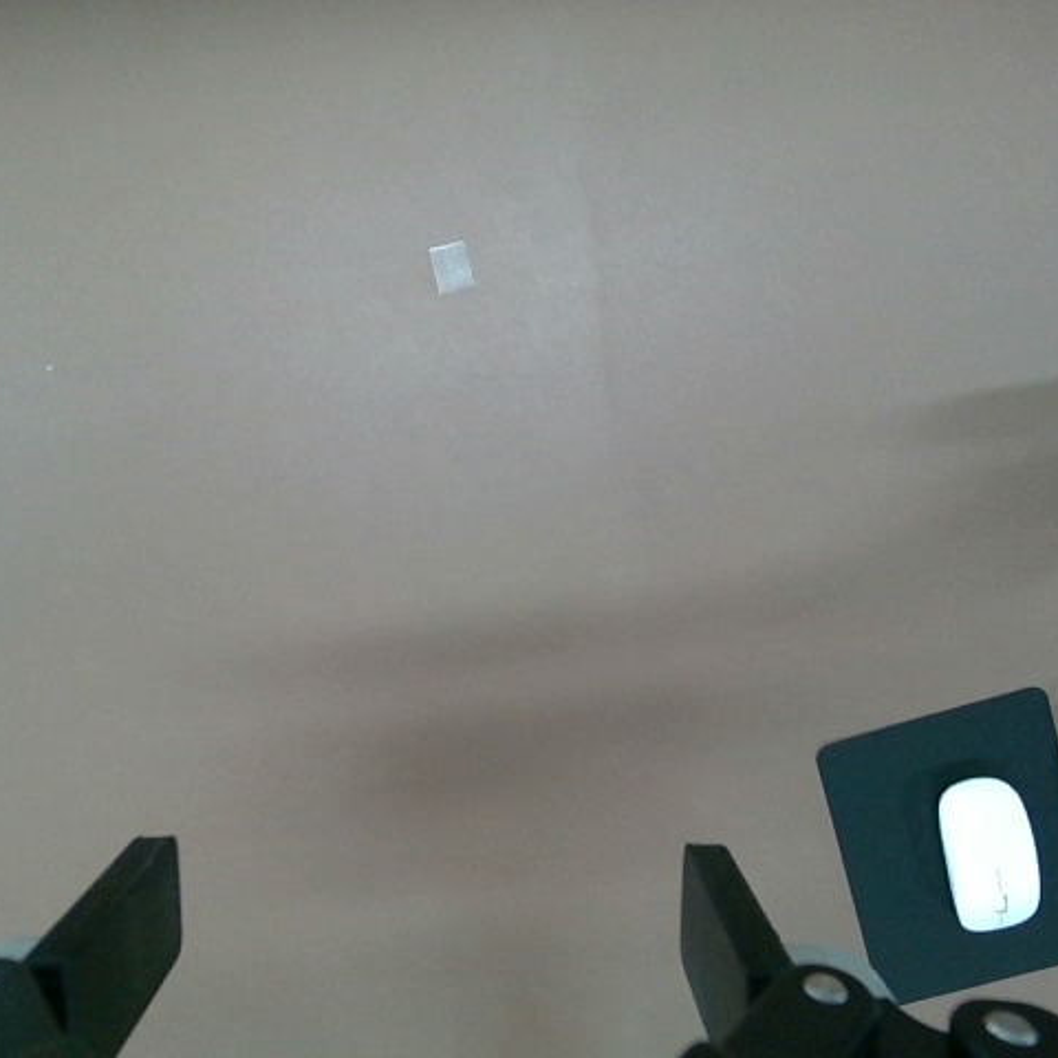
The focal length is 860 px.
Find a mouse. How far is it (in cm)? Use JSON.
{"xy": [988, 836], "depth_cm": 57.3}
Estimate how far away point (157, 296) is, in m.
0.565
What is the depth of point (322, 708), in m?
0.598
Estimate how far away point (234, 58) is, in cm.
54.2
